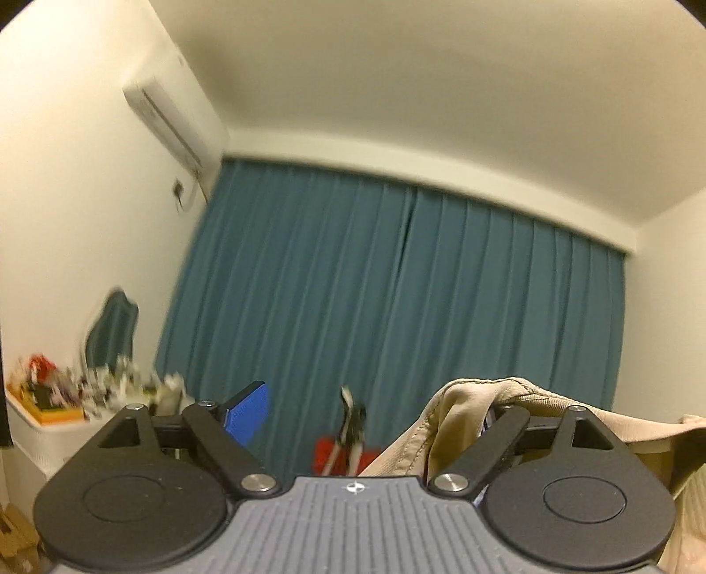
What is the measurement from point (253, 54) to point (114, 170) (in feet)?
3.20

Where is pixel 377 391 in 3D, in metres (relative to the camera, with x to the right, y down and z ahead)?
(0.132, 0.500, 1.800)

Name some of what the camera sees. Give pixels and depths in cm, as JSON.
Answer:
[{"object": "air conditioner", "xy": [168, 119], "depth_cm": 143.0}]

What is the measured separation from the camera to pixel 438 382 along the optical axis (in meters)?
1.78

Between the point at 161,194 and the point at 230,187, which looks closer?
the point at 161,194

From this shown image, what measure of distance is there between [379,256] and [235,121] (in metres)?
1.47

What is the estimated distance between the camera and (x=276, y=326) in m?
1.96

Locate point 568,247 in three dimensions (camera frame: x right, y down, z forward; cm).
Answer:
(141.5, -35.9, 182.6)

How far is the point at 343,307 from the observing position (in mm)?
1931

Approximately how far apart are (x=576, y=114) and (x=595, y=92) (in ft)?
0.64

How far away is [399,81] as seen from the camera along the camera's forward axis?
1.46m

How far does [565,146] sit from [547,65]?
1.958 ft

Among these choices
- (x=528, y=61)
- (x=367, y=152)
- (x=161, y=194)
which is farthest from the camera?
(x=367, y=152)

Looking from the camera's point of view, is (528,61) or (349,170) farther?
(349,170)

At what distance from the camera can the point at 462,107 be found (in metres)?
1.51

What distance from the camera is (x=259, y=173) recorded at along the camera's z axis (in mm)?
2190

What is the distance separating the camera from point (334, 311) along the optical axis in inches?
76.07

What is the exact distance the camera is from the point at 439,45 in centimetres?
115.4
